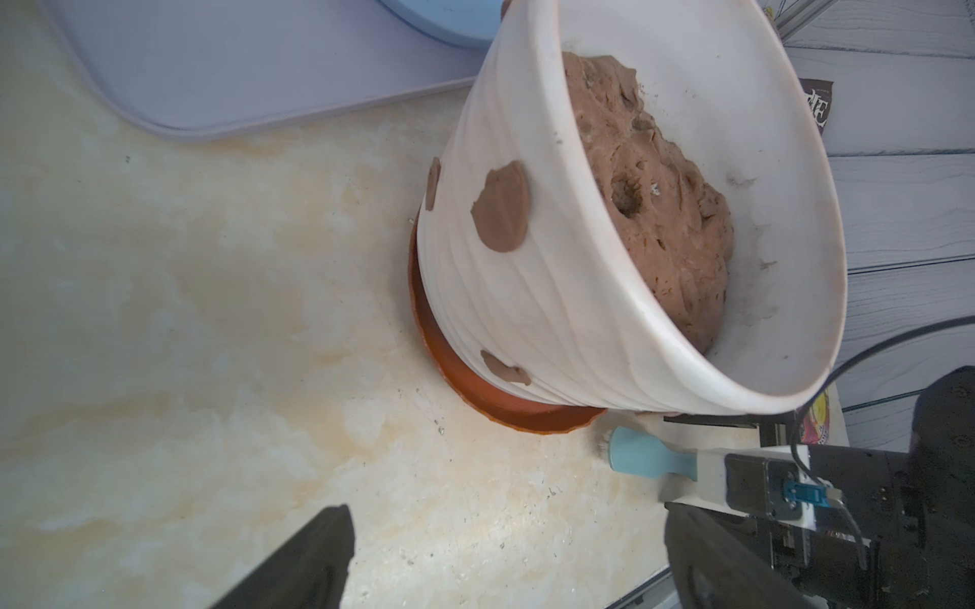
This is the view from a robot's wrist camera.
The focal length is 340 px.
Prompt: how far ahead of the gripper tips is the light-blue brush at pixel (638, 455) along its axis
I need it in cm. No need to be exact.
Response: 15 cm.

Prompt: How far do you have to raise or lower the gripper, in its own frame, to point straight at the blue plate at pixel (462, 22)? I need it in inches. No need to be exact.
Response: 7 in up.

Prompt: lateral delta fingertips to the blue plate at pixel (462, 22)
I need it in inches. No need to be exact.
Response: 1 in to the left.

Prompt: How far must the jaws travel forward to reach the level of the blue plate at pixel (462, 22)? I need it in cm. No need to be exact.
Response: 29 cm.

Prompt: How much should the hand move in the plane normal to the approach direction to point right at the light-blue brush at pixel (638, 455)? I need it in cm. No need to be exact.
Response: 12 cm to the right / 15 cm down.

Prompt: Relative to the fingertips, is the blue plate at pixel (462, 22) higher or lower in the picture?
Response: Higher.

